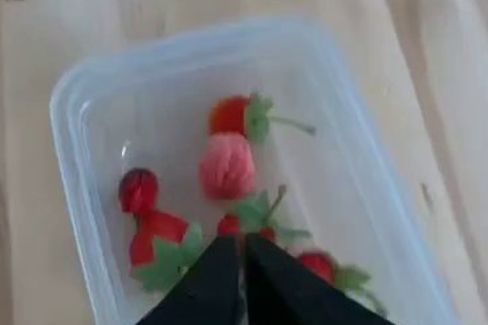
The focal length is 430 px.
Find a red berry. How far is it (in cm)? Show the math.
Location: (138, 183)
Edges: (138, 169), (138, 214)
Size in the image = 214 - 169 = 45 px
True size: about 2.1 cm
Distance = focal length * true size / size in the image = 430 * 2.1 / 45 = 20.1 cm
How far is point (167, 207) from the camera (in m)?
0.211
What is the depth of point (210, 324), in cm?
6.2
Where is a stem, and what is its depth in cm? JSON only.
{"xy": [309, 129], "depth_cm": 21.0}
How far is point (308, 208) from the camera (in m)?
0.217
